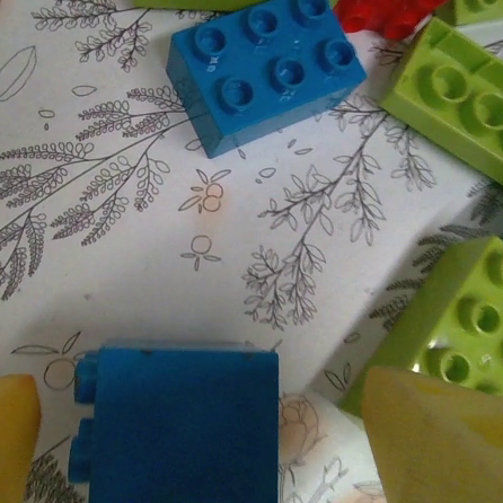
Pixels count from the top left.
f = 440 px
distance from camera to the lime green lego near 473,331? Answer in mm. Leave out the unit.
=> 112
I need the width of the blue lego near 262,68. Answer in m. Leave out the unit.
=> 0.034
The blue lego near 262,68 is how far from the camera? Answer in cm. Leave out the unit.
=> 11.9
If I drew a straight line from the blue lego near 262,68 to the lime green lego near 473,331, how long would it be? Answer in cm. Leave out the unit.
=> 8.8
